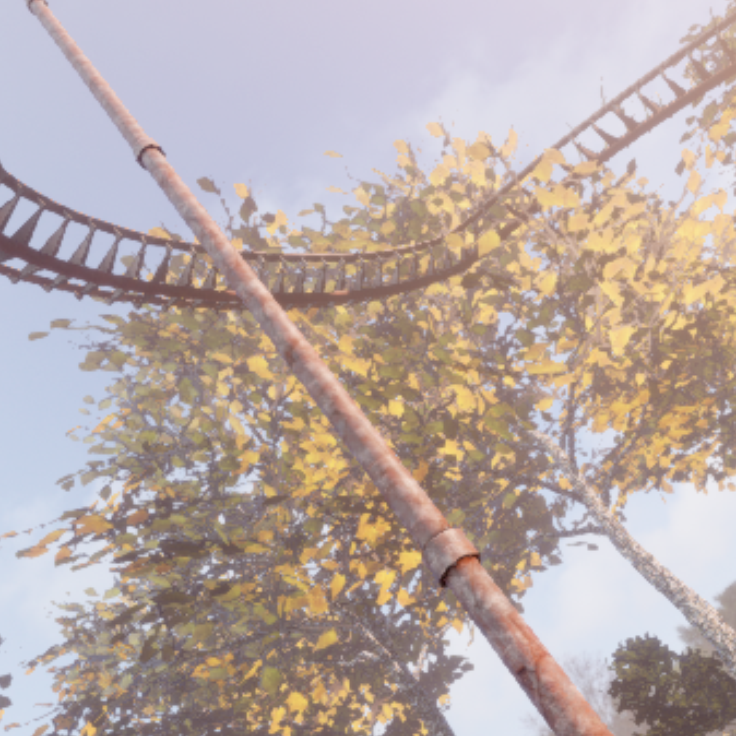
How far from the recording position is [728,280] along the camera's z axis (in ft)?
101

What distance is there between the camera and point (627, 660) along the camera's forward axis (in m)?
26.7

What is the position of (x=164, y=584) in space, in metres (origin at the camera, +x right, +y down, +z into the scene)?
(-9.15, 9.85, 31.38)

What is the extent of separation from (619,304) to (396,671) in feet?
67.8

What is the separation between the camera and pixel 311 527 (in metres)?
28.3

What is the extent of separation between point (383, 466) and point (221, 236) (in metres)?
2.07

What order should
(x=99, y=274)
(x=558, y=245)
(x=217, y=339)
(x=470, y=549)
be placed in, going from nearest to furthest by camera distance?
1. (x=470, y=549)
2. (x=99, y=274)
3. (x=558, y=245)
4. (x=217, y=339)

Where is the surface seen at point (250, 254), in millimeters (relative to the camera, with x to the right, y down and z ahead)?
(-3776, -3604, 22875)

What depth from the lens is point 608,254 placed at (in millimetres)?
29286

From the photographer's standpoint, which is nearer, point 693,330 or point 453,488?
point 693,330

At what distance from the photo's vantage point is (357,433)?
10.5ft

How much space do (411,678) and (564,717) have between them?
3448cm

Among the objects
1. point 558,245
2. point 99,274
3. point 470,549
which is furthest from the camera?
point 558,245

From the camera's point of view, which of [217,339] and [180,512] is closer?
[180,512]

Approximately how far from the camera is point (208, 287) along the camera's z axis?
22.0 m

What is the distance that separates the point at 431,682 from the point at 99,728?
22767 millimetres

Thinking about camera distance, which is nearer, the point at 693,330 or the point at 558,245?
the point at 558,245

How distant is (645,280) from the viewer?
32560mm

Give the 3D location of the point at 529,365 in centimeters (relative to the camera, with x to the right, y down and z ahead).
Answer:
(689, -2, 2950)

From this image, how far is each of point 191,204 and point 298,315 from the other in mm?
25231

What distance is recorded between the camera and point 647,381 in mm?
30694

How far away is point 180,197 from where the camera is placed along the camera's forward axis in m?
4.76

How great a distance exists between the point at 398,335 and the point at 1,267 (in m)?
19.2
